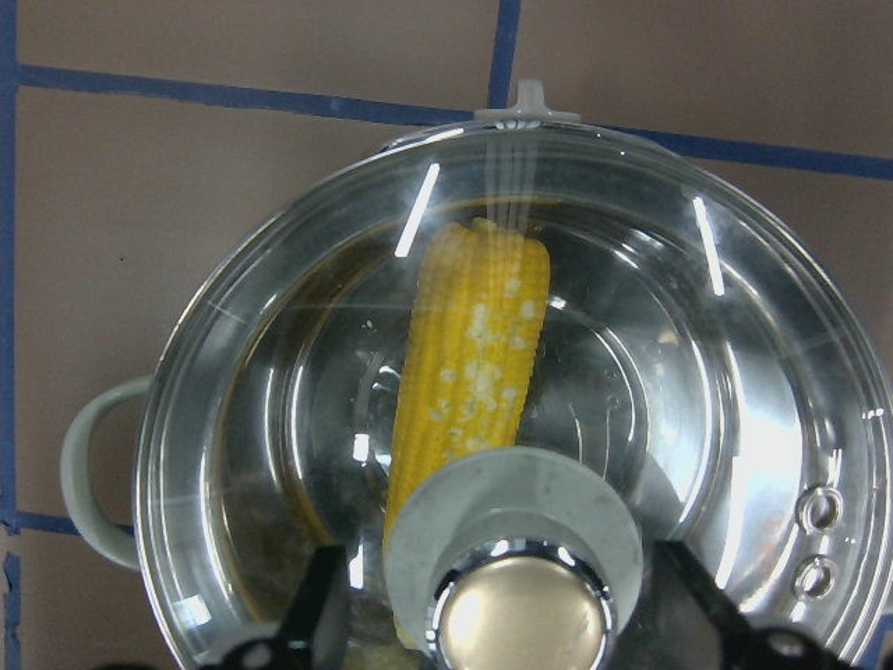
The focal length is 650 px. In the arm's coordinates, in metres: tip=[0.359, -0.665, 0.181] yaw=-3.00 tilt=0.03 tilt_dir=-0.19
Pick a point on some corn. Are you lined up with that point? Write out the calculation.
Corn: at (479, 310)
Where the gripper would land: (497, 568)
Error right in the image: about -0.002 m
Error up in the image: about 0.059 m
Image right, in the arm's axes = (cos(yaw), sin(yaw)) = (cos(-3.00), sin(-3.00)) = (-0.990, -0.141)
Image up, in the arm's axes = (-sin(yaw), cos(yaw)) = (0.141, -0.990)
Move = error right * image right + error up * image up = -0.002 * (-0.990, -0.141) + 0.059 * (0.141, -0.990) = (0.010, -0.058) m
Goal = tip + move = (0.359, -0.665) + (0.010, -0.058) = (0.369, -0.723) m
Length of the move = sqrt(0.010^2 + (-0.058)^2) = 0.059 m
Lined up (within 0.02 m)? 0.059 >= 0.02, so no
